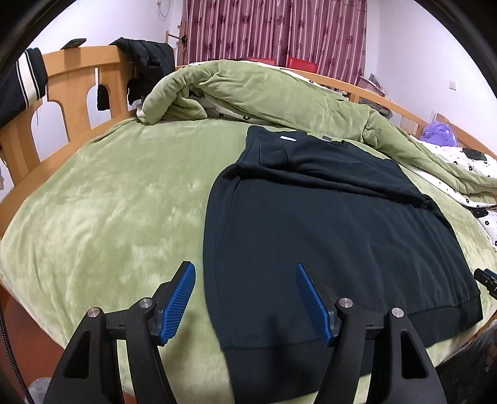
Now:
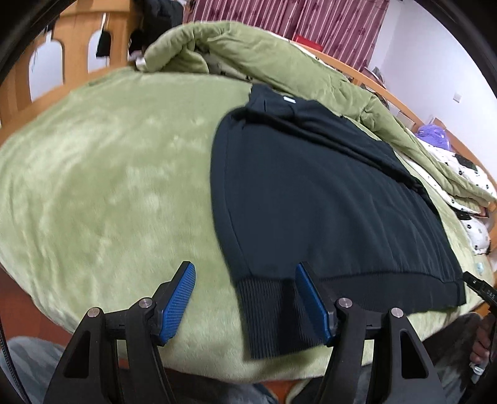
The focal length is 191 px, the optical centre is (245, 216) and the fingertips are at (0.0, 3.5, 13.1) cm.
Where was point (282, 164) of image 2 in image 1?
[273, 226]
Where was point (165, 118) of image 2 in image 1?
[164, 185]
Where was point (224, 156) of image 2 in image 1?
[215, 229]
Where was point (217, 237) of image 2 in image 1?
[208, 312]
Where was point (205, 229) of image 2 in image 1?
[198, 305]
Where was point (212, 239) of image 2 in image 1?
[204, 313]
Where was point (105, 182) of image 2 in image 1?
[115, 262]
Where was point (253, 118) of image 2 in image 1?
[246, 174]
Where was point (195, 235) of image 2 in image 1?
[190, 310]
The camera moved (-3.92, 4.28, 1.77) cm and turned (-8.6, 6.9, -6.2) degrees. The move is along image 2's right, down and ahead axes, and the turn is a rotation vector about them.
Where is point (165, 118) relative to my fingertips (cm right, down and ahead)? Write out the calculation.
Same point in image 1: (164, 185)
Lens distortion: too large to triangulate
Estimated depth ≈ 25.9 cm
Right of the camera ≈ -12.8 cm
Down from the camera ≈ -15.6 cm
Offset = (right, down, depth) - fingertips = (-12.8, -15.6, 25.9) - (0.0, 3.5, 13.1) = (-12.8, -19.1, 12.8) cm
Would closing now pinch that exact spot? no
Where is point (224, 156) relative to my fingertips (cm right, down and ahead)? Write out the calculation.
Same point in image 1: (215, 229)
Lens distortion: small
Without the rotation = (215, 229) rotated by (8.6, -6.9, 6.2) degrees = (191, 196)
Parallax in y = 196 - 156 = 40 px
Pixels from centre = 196 - 216 = -20 px
Depth = (focal length * move down - pixels from centre * move ahead) / parallax = (191 * 4.28 - (-20) * 1.77) / 40 = (817.48 - (-35.4)) / 40 = 852.88 / 40 = 21.3 cm
Right of the camera ≈ -2.4 cm
Down from the camera ≈ -7.0 cm
Offset = (right, down, depth) - fingertips = (-2.4, -7.0, 21.3) - (0.0, 3.5, 13.1) = (-2.4, -10.5, 8.2) cm
Would closing now pinch that exact spot? no
